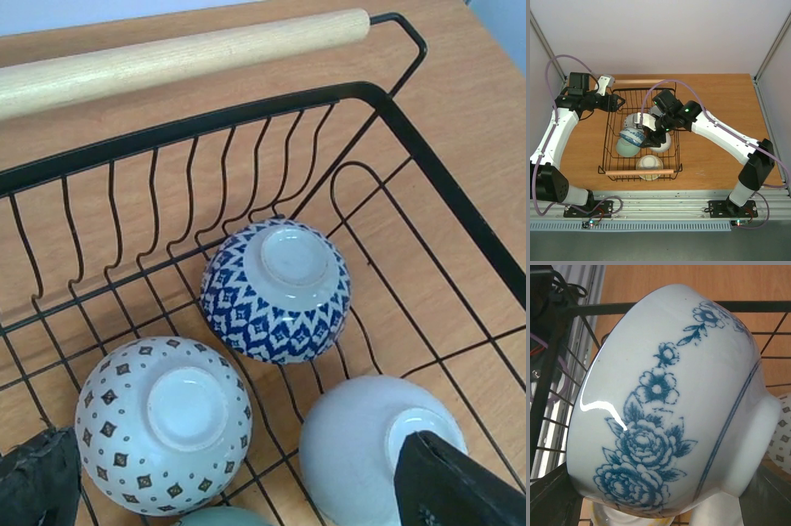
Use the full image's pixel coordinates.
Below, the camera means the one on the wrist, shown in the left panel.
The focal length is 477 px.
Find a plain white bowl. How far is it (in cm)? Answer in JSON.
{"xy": [383, 455], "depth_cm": 29.3}
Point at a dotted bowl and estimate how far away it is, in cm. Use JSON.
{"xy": [164, 420], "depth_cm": 26.8}
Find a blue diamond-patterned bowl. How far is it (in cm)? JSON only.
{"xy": [276, 291], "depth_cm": 32.1}
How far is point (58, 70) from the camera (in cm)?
19.2
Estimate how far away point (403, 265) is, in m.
0.469
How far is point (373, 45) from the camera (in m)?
0.595
